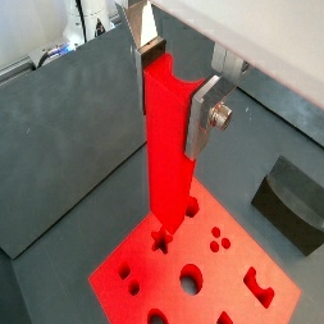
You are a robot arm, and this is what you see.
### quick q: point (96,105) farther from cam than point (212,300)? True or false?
True

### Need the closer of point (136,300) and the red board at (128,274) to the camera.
point (136,300)

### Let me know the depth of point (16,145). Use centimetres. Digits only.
34.8

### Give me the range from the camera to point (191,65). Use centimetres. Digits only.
56.3

